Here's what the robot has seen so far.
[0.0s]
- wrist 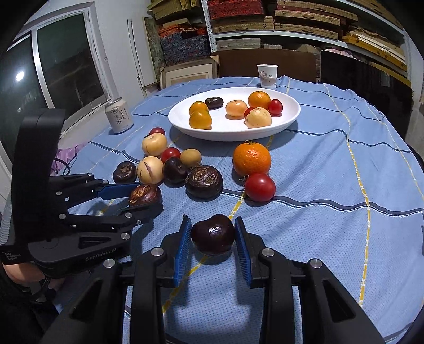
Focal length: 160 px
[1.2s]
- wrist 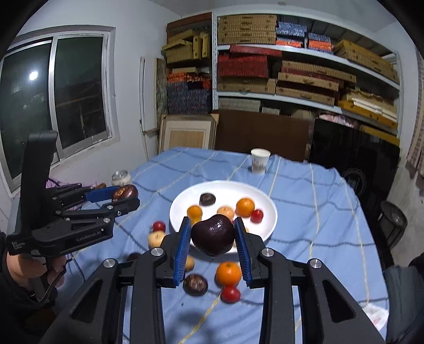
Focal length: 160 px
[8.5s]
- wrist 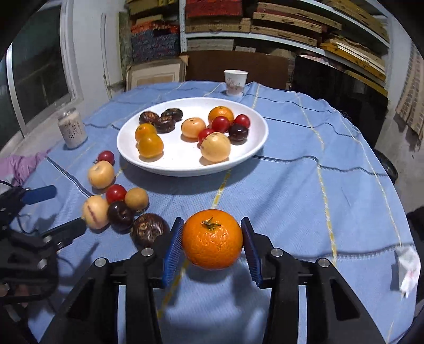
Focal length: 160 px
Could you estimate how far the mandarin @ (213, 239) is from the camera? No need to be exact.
4 inches
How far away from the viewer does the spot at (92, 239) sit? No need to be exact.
6 inches
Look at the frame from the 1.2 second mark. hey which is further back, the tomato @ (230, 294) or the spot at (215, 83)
the spot at (215, 83)
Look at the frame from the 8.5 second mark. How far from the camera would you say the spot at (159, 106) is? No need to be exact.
13 inches
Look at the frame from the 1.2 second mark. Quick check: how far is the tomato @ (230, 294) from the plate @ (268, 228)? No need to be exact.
7 inches
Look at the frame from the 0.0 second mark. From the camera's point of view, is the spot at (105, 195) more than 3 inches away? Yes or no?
yes
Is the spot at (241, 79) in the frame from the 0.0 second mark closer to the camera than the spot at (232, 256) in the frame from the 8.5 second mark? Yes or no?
no
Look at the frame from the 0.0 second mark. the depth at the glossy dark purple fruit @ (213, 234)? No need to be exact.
4 inches
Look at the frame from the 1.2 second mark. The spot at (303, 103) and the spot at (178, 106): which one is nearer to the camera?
the spot at (303, 103)
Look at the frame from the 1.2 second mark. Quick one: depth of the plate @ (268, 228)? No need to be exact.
13 inches
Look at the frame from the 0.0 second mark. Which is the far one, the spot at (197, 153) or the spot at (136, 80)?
the spot at (136, 80)
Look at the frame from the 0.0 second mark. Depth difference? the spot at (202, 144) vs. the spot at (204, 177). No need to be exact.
3 inches
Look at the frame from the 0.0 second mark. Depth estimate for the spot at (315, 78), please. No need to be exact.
36 inches
